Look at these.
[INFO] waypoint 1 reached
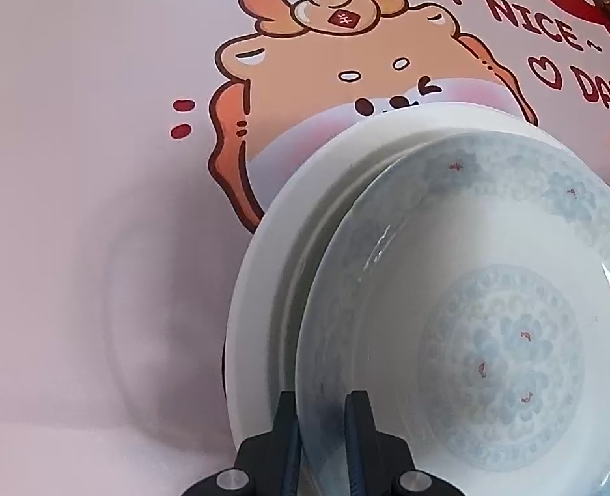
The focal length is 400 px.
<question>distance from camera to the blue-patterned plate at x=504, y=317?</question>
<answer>Approximately 14.1 cm</answer>
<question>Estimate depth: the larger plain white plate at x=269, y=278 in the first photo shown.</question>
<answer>Approximately 13.5 cm</answer>
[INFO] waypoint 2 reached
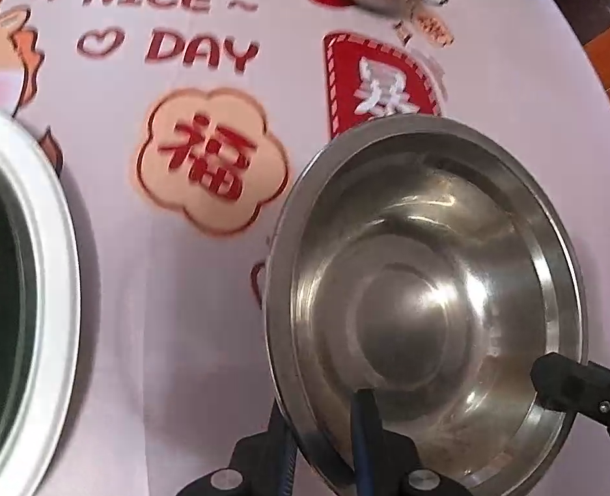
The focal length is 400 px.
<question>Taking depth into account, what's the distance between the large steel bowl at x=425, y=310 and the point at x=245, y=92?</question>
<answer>Approximately 16.1 cm</answer>
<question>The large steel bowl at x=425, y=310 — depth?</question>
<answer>Approximately 17.5 cm</answer>
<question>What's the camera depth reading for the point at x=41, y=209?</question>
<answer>Approximately 14.8 cm</answer>
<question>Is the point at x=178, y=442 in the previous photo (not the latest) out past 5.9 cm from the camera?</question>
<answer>Yes</answer>
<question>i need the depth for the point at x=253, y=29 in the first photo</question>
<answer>Approximately 18.8 cm</answer>
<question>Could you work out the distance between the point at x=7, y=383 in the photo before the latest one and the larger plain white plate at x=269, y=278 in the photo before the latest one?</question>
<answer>Approximately 12.1 cm</answer>
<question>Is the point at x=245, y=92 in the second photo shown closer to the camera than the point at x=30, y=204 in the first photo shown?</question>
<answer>No</answer>
